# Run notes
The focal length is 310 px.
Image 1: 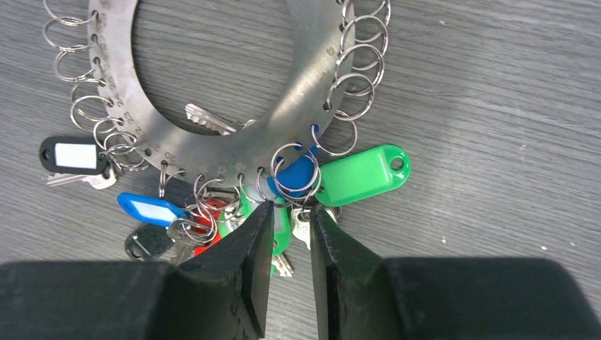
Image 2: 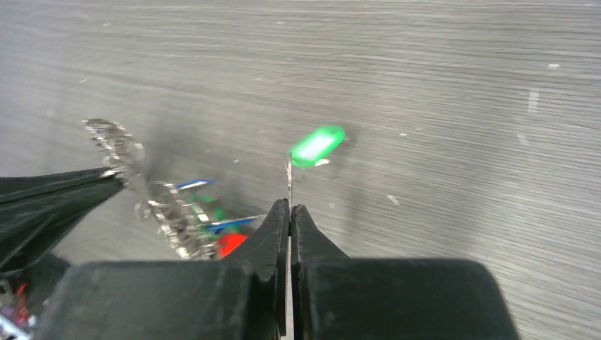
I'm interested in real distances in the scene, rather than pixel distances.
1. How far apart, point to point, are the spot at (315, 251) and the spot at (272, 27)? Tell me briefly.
~245mm
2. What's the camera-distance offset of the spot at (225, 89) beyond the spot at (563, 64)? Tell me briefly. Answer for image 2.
Estimated 93mm.
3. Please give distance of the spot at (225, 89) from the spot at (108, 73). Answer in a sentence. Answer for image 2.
It comes to 163mm.
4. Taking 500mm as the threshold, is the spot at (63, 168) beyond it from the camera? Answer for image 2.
no
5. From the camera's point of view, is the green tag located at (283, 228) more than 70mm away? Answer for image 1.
yes
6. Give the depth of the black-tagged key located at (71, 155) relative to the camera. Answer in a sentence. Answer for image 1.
The black-tagged key located at (71, 155) sits about 179mm away.
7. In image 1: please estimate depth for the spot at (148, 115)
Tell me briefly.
Roughly 164mm.
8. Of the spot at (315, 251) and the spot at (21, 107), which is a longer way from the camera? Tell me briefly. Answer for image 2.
the spot at (21, 107)
